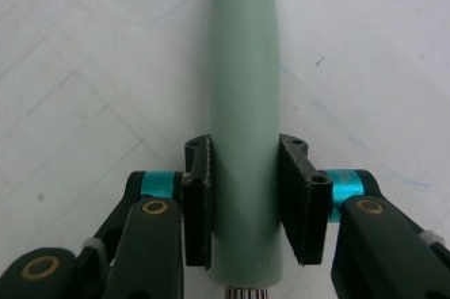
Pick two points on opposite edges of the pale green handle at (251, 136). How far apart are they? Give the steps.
True span: about 2.1 cm
Endpoints: (212, 137), (278, 136)
Apparent span = sqrt((278 - 212)^2 + (137 - 136)^2) = 66 px
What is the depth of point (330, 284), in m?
0.108
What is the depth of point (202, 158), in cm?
8.4
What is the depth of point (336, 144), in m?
0.113
